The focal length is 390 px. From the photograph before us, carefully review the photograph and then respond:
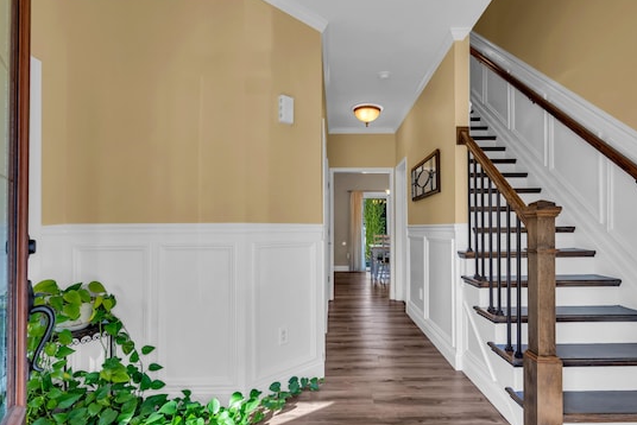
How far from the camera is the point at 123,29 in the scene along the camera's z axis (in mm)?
2441

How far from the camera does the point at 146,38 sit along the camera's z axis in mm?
2432

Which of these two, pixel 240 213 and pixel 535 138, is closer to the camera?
pixel 240 213

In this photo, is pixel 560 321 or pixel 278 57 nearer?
pixel 560 321

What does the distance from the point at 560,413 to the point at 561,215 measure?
5.61 feet

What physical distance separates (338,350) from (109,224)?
2053mm

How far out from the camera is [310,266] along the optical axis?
2.80 metres

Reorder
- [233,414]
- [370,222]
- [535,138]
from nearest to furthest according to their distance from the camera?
[233,414] → [535,138] → [370,222]

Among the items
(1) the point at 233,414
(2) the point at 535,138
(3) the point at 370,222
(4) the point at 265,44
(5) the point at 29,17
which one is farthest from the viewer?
(3) the point at 370,222

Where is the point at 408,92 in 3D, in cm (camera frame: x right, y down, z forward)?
(100, -133, 424)

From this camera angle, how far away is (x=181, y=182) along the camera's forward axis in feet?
7.85

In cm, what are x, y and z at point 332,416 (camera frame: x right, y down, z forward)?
(8, 117, 219)

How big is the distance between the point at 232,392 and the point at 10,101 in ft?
6.64

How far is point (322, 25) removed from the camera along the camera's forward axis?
9.35ft

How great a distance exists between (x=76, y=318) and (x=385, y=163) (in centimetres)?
458

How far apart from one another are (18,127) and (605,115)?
3.12 m

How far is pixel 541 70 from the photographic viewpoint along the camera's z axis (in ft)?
10.7

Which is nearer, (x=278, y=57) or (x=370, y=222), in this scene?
(x=278, y=57)

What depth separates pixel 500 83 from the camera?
386cm

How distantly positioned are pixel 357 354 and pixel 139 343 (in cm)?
170

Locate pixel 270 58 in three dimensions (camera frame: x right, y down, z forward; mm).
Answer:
(-304, -988, 2518)

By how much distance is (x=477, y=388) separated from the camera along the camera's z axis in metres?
2.49

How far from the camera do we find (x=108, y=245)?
7.84 ft
